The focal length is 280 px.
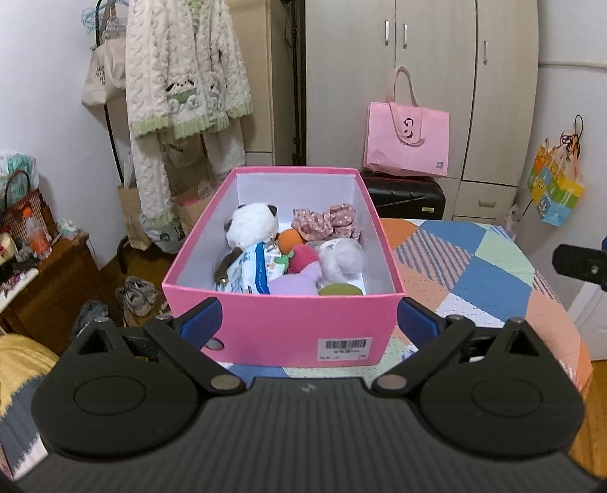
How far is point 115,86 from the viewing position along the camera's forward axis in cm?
84.3

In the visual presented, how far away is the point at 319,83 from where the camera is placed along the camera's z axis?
0.989m

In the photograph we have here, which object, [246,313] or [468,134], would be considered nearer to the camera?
[246,313]

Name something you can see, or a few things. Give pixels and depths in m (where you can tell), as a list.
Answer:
- orange ball (290, 239)
- white plush animal (252, 226): 0.388 m
- purple plush (298, 283): 0.315 m
- floral scrunchie (324, 220): 0.381 m
- open pink box (283, 334): 0.235 m
- patchwork blanket (489, 273): 0.388 m

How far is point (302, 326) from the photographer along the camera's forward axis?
228 millimetres

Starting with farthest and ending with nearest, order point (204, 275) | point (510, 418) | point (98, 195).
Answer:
point (98, 195) → point (204, 275) → point (510, 418)

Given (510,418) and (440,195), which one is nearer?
(510,418)

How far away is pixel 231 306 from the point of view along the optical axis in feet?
0.712

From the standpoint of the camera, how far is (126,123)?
1.160 metres

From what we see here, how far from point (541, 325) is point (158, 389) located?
445 mm

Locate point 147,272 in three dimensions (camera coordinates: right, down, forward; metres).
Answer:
(-0.855, 0.206, 1.353)

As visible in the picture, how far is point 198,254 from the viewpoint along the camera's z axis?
0.298 metres

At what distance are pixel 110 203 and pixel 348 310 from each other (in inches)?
57.21

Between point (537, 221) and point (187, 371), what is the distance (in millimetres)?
1362

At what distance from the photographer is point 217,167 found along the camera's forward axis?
3.989 feet

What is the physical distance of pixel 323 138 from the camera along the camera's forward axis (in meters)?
1.109

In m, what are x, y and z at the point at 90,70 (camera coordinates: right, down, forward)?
(-0.982, -0.745, 0.835)

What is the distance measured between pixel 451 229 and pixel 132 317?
1.269 metres
